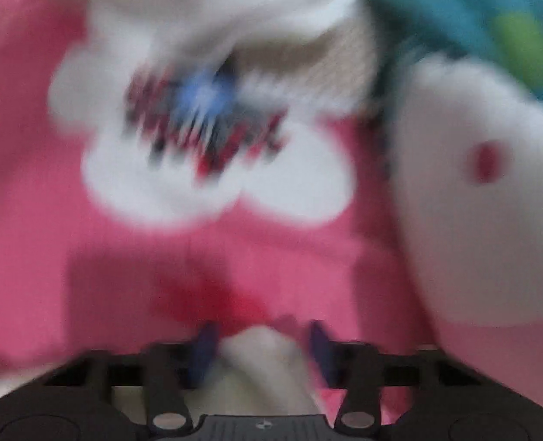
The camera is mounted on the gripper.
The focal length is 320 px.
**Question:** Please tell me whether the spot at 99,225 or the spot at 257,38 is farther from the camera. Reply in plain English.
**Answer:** I think the spot at 257,38.

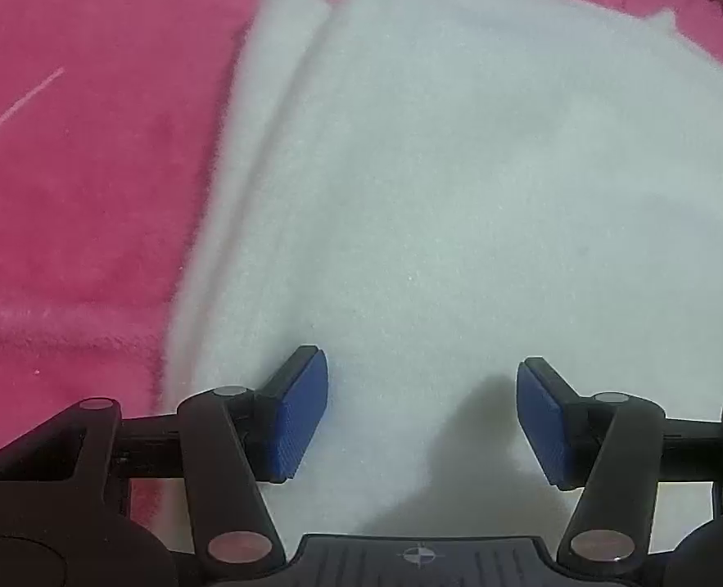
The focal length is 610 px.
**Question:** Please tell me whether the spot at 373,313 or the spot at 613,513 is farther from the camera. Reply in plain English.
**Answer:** I think the spot at 373,313.

